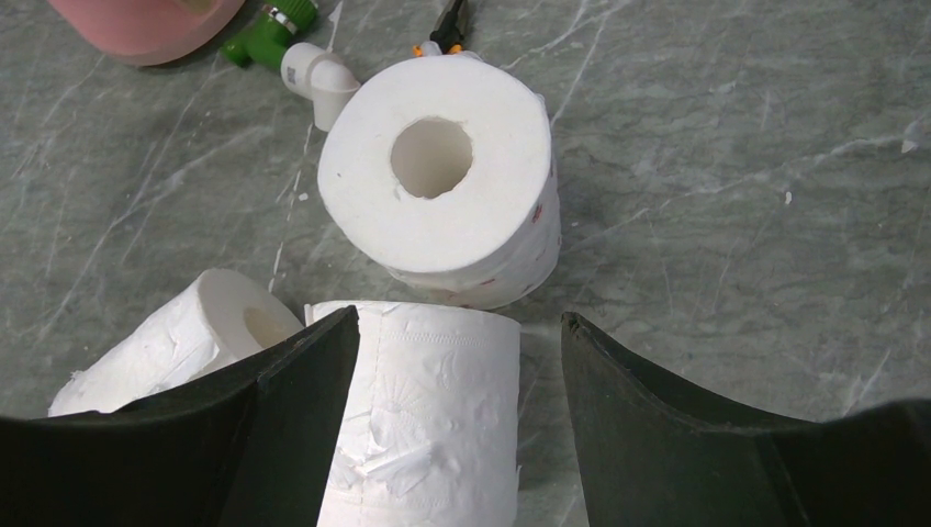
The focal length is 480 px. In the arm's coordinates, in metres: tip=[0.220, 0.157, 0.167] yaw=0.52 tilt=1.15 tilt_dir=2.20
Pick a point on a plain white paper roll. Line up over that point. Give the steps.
Plain white paper roll: pixel (224, 321)
Going straight down, the gripper lands at: (504, 346)
Error right in the image ≈ -0.142 m
Error up in the image ≈ 0.013 m
Image right, in the arm's axes = (cos(yaw), sin(yaw)) = (cos(0.52), sin(0.52)) = (0.868, 0.497)
Image up, in the arm's axes = (-sin(yaw), cos(yaw)) = (-0.497, 0.868)
Move = error right × image right + error up × image up = -0.142 × (0.868, 0.497) + 0.013 × (-0.497, 0.868) = (-0.130, -0.059) m
New position = tip + move = (0.220, 0.157) + (-0.130, -0.059) = (0.090, 0.098) m
Distance to move = √((-0.130)² + (-0.059)²) = 0.143 m
Lined up before the move (within 0.02 m)? 0.143 ≥ 0.02, so no
